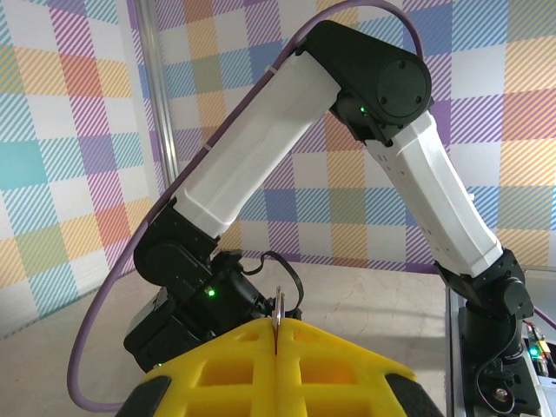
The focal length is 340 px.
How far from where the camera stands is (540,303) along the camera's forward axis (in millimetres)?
548

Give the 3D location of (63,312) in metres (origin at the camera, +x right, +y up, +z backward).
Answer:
(-0.423, -0.207, -0.682)

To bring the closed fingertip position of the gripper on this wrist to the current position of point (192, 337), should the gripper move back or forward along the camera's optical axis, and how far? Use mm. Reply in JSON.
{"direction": "forward", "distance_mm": 216}

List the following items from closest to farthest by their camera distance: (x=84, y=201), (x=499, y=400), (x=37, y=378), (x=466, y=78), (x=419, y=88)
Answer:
(x=419, y=88)
(x=499, y=400)
(x=37, y=378)
(x=466, y=78)
(x=84, y=201)

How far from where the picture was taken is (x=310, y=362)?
0.237 feet

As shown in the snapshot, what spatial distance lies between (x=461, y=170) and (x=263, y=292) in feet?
1.546

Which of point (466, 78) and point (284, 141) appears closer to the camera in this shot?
point (284, 141)

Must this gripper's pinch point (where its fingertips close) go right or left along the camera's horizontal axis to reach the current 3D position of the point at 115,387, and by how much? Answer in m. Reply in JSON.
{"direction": "left", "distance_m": 0.213}

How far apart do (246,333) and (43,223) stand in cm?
77.1

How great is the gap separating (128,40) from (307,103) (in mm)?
789

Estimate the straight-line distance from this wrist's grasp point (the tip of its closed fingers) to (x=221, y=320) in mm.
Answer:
234

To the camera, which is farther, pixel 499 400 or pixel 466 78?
pixel 466 78

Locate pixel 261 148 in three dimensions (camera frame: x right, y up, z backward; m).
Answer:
(-0.011, 0.054, -0.302)

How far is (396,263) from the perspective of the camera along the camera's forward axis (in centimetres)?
79.5

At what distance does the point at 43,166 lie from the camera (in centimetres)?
69.5

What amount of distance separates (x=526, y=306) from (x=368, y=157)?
454 millimetres

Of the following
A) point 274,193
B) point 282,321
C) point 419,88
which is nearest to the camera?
point 282,321

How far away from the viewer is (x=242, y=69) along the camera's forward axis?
0.846 m

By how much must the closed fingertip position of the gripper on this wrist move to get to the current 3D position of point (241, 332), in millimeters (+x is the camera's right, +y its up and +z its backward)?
(-9, 6, 10)

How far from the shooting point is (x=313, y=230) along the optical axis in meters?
0.872

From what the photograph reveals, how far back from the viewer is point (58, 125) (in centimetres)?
72.2

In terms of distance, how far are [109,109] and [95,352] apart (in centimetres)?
57.1

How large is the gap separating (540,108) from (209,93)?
2.381ft

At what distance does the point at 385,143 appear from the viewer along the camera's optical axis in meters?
0.332

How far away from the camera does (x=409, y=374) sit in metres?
0.065

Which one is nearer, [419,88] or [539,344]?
[419,88]

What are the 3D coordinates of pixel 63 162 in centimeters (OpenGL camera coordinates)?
(-45.4, 10.4, -73.4)
